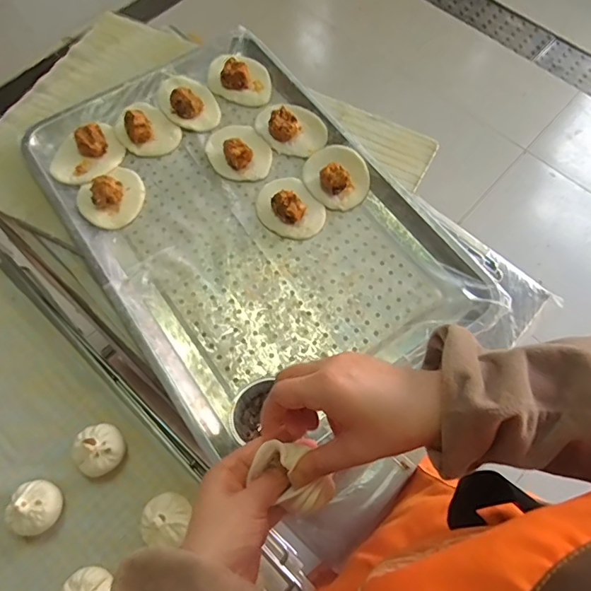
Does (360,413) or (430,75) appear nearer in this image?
(360,413)

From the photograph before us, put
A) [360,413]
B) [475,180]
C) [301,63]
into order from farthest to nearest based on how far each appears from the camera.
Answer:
[301,63] → [475,180] → [360,413]

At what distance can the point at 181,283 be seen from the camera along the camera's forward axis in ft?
1.905

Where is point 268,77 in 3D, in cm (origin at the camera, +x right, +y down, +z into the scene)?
(-4.0, -32.2, 68.9)

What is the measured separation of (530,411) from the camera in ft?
0.930

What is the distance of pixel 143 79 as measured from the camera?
2.191 feet

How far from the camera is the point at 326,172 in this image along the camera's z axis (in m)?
0.609

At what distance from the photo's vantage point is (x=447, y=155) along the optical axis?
63.06 inches

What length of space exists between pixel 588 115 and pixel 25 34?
2.190 m

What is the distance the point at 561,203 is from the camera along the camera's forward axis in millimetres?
1614

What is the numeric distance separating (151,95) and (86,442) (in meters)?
0.486

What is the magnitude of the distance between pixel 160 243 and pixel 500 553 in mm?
500

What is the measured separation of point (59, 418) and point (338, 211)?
433 millimetres

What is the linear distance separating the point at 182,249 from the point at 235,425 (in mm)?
236

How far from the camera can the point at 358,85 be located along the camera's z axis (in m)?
1.820

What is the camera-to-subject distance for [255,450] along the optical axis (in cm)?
35.4

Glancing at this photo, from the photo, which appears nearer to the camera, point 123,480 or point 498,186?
point 123,480

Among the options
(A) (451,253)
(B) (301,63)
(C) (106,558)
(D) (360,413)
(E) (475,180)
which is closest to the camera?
(D) (360,413)

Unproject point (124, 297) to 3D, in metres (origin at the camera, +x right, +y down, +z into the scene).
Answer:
(-0.205, 0.002, 0.556)

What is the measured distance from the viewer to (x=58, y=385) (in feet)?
1.871

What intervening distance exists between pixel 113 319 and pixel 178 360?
0.329ft

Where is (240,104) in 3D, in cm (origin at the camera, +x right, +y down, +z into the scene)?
(-8.0, -27.8, 68.0)

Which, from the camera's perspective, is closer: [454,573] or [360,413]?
[454,573]
